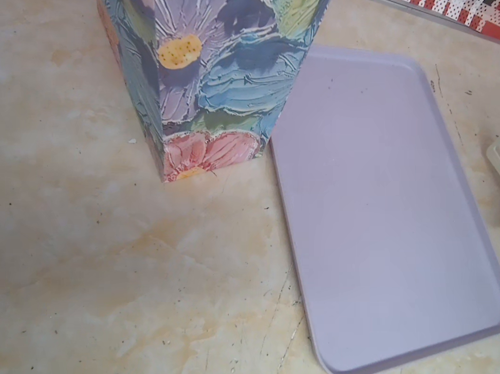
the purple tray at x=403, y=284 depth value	36 cm
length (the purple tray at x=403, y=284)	38 cm
